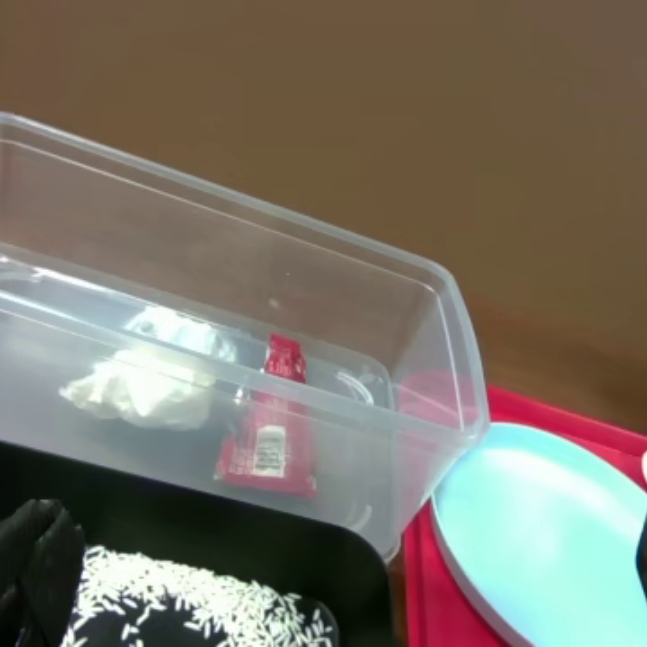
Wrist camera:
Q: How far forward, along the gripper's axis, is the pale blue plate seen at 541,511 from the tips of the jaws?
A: ~21.4 centimeters
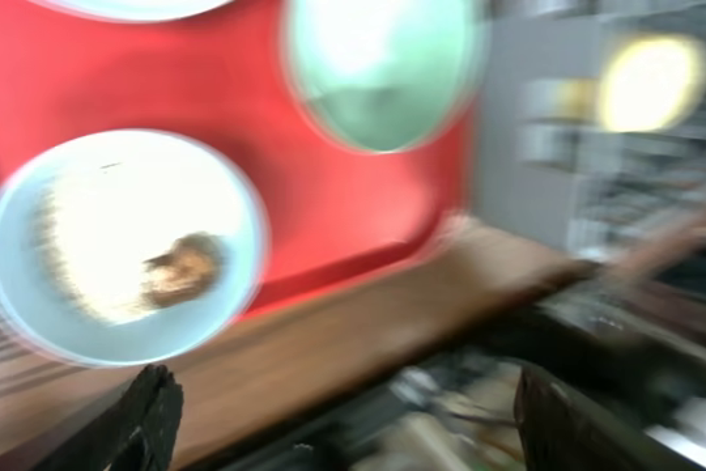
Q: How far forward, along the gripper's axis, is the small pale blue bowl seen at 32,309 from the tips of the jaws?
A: ~9.5 centimeters
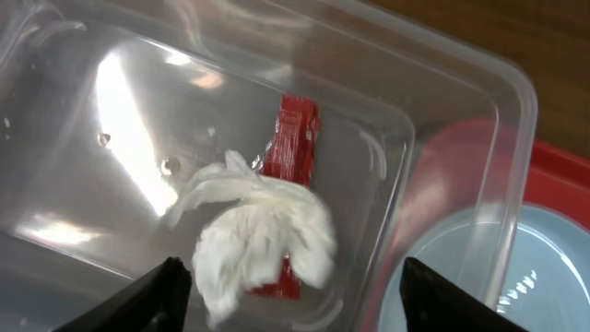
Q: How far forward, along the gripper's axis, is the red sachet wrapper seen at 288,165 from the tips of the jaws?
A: ~10.6 centimeters
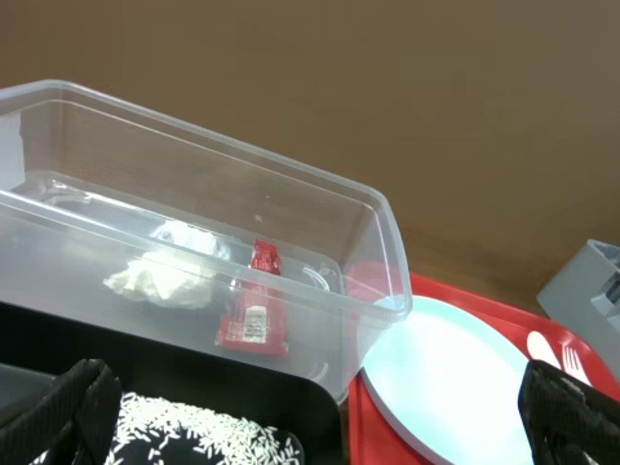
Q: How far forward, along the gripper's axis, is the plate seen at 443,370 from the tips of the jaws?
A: ~20.8 centimeters
